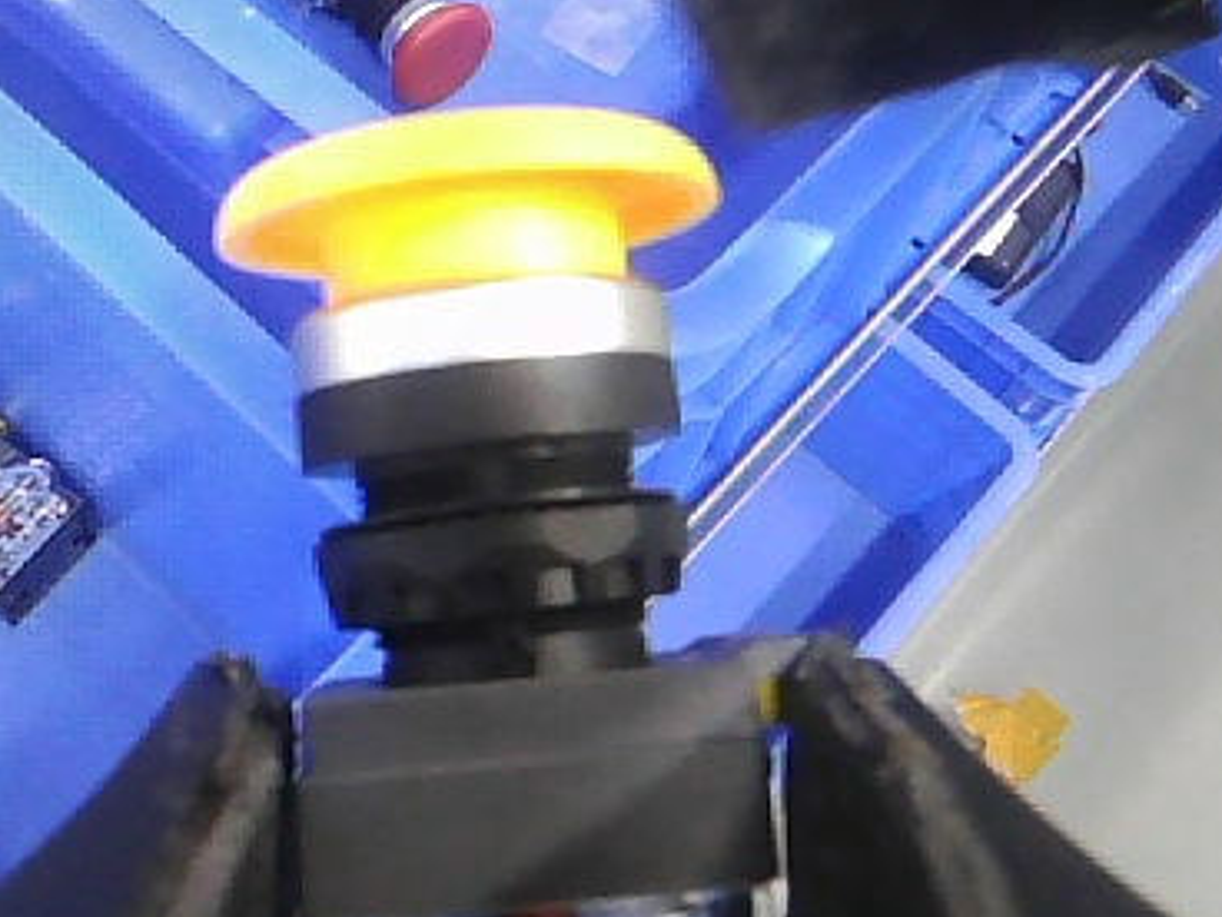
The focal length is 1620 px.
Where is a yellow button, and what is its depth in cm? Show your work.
Position in the image: (456, 194)
Edges: (216, 227), (714, 173)
Apparent span = √((714 − 216)² + (227 − 173)²) = 501 px
Actual span ≈ 3.6 cm
Distance from the camera = focal length × actual span ÷ apparent span = 1620 × 3.6 ÷ 501 = 11.6 cm
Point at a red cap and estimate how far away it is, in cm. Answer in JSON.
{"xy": [443, 51], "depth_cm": 52.4}
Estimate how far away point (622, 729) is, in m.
0.11
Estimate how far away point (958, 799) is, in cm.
9.8
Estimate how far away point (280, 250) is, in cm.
11.9
